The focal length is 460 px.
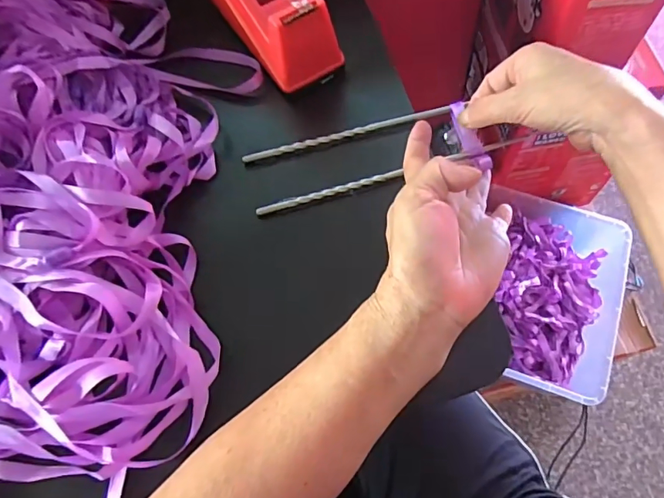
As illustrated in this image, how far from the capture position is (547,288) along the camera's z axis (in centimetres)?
68.0

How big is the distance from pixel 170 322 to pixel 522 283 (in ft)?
1.77

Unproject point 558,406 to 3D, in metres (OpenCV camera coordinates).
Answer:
(0.499, 0.346, 0.943)

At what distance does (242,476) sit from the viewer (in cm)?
23.2

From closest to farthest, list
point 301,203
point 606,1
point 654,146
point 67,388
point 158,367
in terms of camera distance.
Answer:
point 654,146 < point 67,388 < point 158,367 < point 301,203 < point 606,1

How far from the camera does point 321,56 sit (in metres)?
0.38

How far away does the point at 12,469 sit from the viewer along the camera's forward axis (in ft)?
0.99

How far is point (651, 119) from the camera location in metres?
0.25

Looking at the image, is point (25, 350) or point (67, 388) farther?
point (25, 350)

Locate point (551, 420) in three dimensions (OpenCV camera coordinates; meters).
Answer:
(0.484, 0.377, 0.947)

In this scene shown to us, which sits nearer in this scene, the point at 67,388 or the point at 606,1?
the point at 67,388

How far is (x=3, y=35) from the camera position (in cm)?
38.2

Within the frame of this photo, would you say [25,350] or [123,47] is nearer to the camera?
[25,350]

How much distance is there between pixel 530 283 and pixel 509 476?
0.35 m

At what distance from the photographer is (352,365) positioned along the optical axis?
0.24 m

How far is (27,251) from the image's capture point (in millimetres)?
320

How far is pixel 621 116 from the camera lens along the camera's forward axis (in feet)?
0.84

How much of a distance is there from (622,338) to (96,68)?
83.2 centimetres

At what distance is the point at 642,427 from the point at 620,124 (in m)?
0.96

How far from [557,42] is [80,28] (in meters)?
0.45

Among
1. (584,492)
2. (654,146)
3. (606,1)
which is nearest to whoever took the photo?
(654,146)

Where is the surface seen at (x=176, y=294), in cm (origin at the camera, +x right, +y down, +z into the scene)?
(-10.3, 3.1, 32.6)

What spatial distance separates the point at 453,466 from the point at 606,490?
730 millimetres
